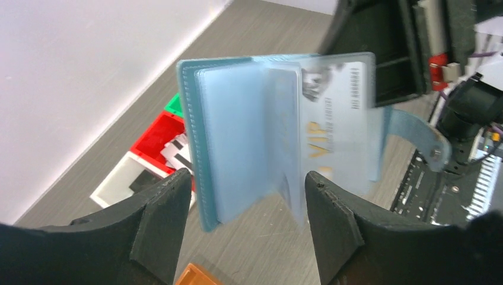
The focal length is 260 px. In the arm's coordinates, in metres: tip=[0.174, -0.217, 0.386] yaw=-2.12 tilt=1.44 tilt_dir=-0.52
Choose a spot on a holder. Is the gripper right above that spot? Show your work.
Holder: pixel (237, 130)
Spot straight below the gripper: (253, 188)
Gap right in the picture ~ -0.004 m
Gap up in the picture ~ 0.023 m
Picture right, in the arm's axes = (cos(yaw), sin(yaw)) = (cos(-2.12), sin(-2.12)) = (-0.522, -0.853)
Picture up, in the arm's axes = (-sin(yaw), cos(yaw)) = (0.853, -0.522)
Move = gap right * picture right + gap up * picture up = -0.004 * (-0.522, -0.853) + 0.023 * (0.853, -0.522) = (0.022, -0.009) m
Target = tip + move = (0.174, -0.217) + (0.022, -0.009) = (0.196, -0.226) m
Distance to move = sqrt(0.022**2 + (-0.009)**2) = 0.024 m
Lined up (within 0.02 m)? 0.024 >= 0.02, so no
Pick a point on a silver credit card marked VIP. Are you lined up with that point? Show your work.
Silver credit card marked VIP: pixel (332, 118)
Spot straight below the gripper: (253, 188)
Gap right in the picture ~ 0.053 m
Gap up in the picture ~ 0.032 m
Picture right, in the arm's axes = (cos(yaw), sin(yaw)) = (cos(-2.12), sin(-2.12)) = (-0.522, -0.853)
Picture up, in the arm's axes = (-sin(yaw), cos(yaw)) = (0.853, -0.522)
Move = gap right * picture right + gap up * picture up = 0.053 * (-0.522, -0.853) + 0.032 * (0.853, -0.522) = (0.000, -0.062) m
Target = tip + move = (0.174, -0.217) + (0.000, -0.062) = (0.174, -0.279) m
Distance to move = sqrt(0.000**2 + (-0.062)**2) = 0.062 m
Lined up (within 0.02 m)? 0.062 >= 0.02, so no
